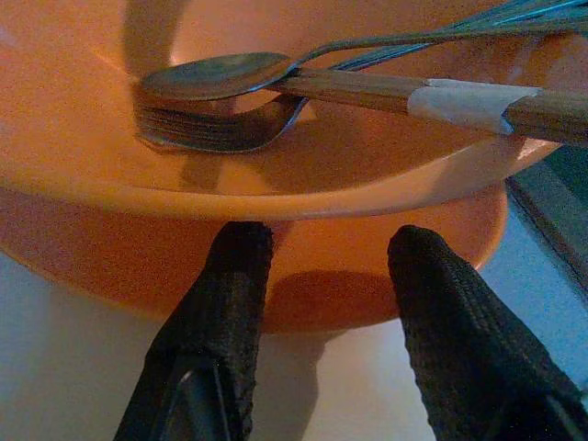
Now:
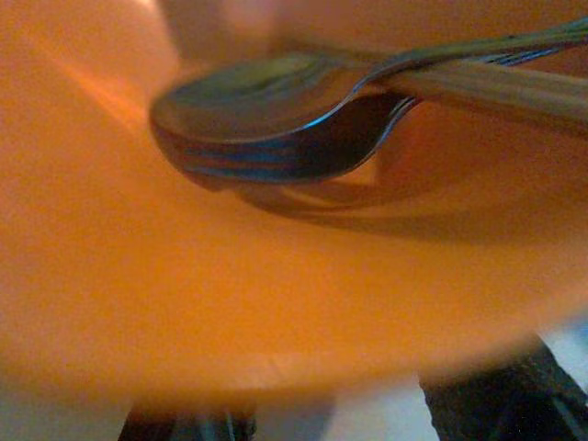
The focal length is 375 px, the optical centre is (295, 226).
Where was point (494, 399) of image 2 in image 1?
on the gripper
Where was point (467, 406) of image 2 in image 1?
on the gripper
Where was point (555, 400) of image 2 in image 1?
on the gripper
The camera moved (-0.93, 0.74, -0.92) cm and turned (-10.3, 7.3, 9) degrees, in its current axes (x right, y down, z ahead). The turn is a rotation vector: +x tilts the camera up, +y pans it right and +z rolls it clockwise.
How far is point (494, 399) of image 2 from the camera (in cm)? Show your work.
Match in image 1: it moves with the camera, so can't triangulate
Estimated depth ~ 6.4 cm
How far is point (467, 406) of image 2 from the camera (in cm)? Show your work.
Match in image 1: it moves with the camera, so can't triangulate
Estimated depth ~ 7.2 cm
